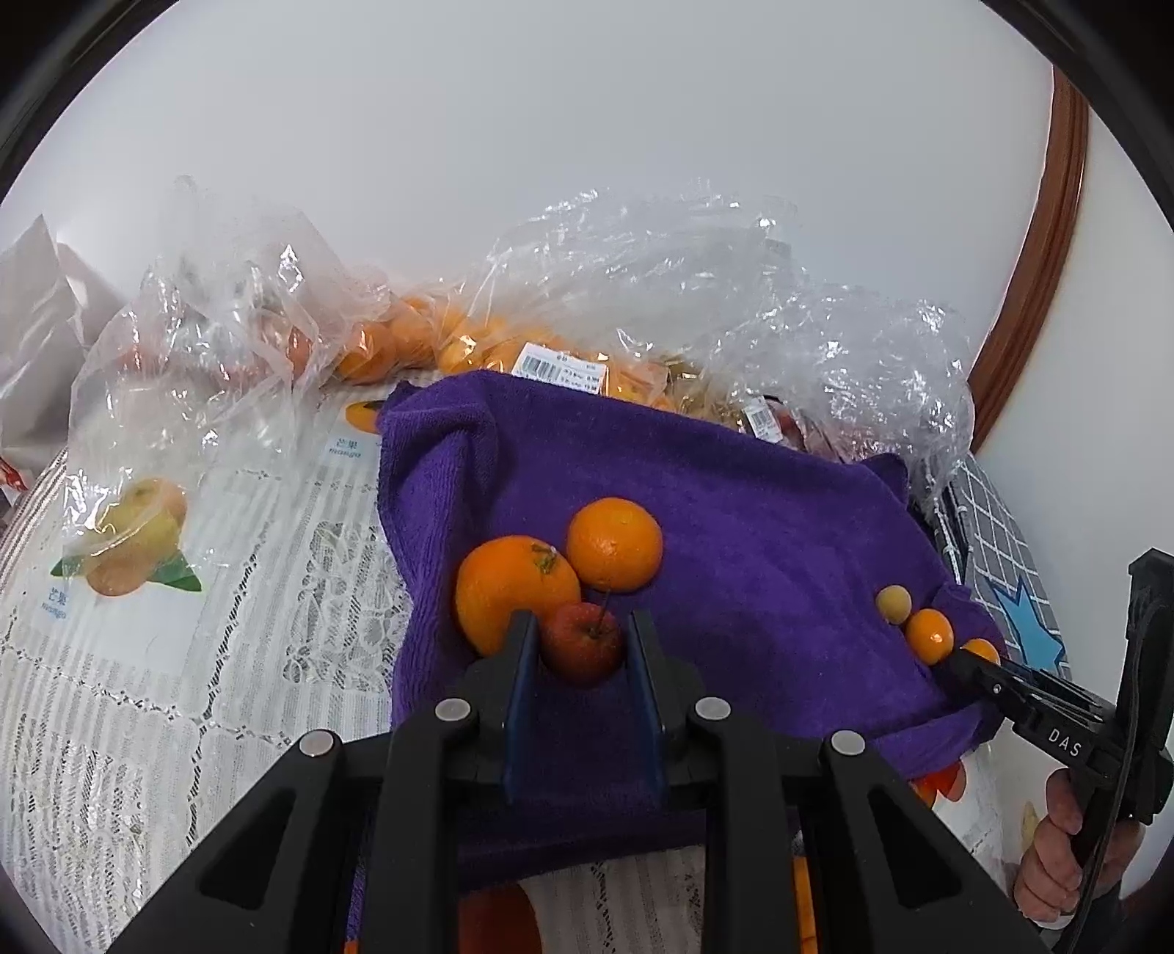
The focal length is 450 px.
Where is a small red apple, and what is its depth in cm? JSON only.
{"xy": [580, 643], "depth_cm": 10.7}
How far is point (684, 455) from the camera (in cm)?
27.0
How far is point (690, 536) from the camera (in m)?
0.234
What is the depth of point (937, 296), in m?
0.396
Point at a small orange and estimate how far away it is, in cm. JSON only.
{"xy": [613, 538], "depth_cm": 17.5}
